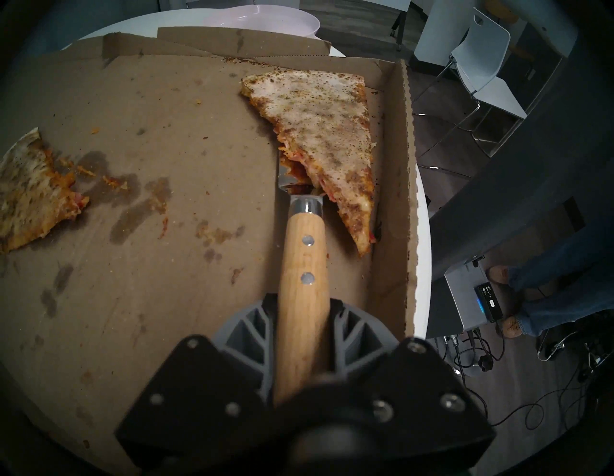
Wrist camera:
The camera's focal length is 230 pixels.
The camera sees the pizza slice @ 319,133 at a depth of 19.1 centimetres.
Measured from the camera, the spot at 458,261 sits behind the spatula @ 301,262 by 26.1 centimetres.
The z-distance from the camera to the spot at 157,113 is 20.5 centimetres.
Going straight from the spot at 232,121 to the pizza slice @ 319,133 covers 8.5 centimetres.
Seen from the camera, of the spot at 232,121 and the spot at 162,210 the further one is the spot at 232,121.
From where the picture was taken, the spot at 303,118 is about 20.0 centimetres away.
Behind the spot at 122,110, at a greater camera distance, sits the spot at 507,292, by 78.4 centimetres.
